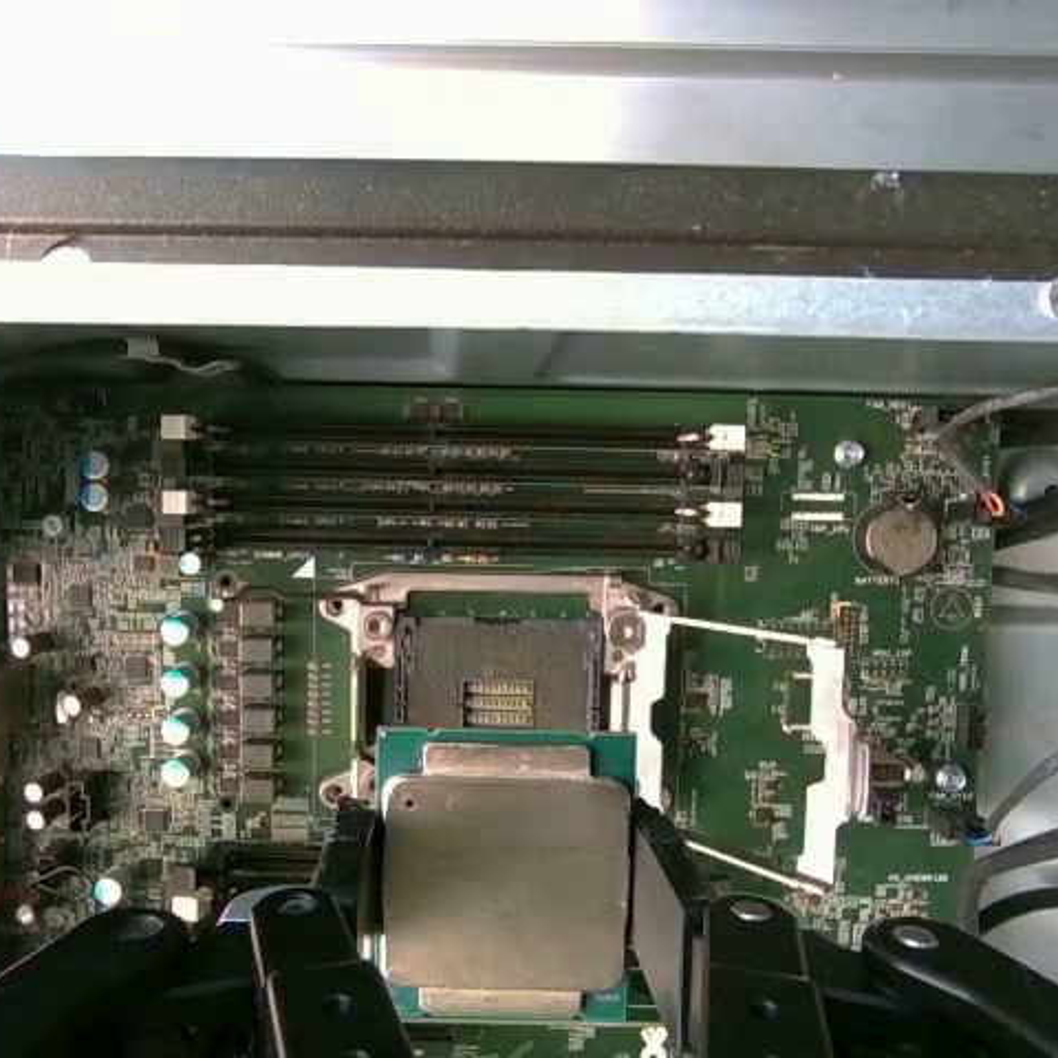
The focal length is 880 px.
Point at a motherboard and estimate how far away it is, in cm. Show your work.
Position in the image: (245, 578)
Edges: (22, 659), (981, 667)
Span in the image = √((981 − 22)² + (667 − 659)²) = 959 px
Actual span ≈ 28.2 cm
Depth = focal length × actual span / span in the image = 880 × 28.2 / 959 = 25.9 cm
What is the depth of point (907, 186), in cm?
9.7
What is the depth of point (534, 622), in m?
0.251
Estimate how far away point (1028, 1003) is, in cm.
9.0
